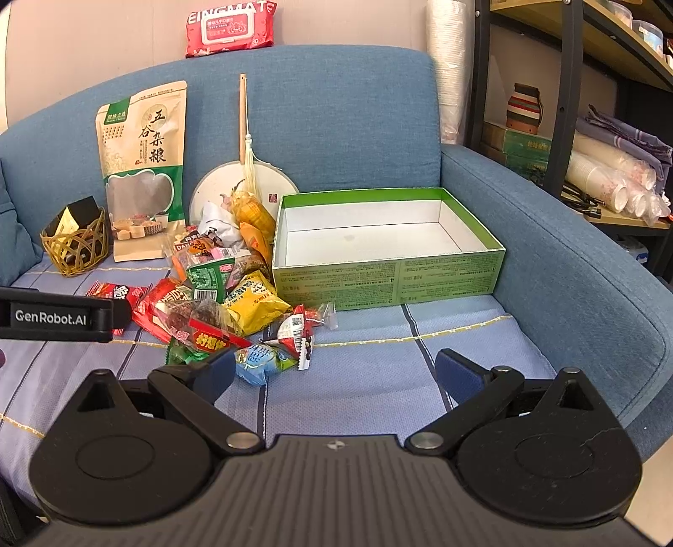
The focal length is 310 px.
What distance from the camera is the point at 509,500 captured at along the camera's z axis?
36mm

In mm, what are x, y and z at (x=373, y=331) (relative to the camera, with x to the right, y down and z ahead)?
(37, 61, 340)

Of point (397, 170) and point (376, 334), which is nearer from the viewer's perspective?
point (376, 334)

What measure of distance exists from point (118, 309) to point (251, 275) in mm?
212

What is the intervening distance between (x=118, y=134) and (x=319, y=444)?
56.9 centimetres

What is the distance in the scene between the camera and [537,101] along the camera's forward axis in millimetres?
465

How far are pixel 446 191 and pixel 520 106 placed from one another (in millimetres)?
270

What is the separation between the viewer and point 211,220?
428 mm

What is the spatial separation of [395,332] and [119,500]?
1.056ft

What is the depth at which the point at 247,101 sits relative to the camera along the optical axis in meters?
0.448

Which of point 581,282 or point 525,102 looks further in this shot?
point 525,102

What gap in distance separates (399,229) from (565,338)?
333 millimetres

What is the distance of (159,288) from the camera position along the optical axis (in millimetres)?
326

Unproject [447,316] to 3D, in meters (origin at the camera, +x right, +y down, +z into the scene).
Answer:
(0.126, 0.047, 0.353)

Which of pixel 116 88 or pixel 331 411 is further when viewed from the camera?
pixel 116 88

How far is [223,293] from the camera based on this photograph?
1.060ft

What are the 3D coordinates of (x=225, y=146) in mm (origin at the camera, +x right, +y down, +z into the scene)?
(-190, -215, 465)

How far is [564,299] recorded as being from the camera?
25.4 centimetres

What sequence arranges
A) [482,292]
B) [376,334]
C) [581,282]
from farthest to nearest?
[482,292], [376,334], [581,282]

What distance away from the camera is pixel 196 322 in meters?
0.265

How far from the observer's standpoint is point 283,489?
43 mm

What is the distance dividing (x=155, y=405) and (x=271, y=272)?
0.321 metres

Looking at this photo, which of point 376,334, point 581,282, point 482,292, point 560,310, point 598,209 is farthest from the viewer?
point 598,209
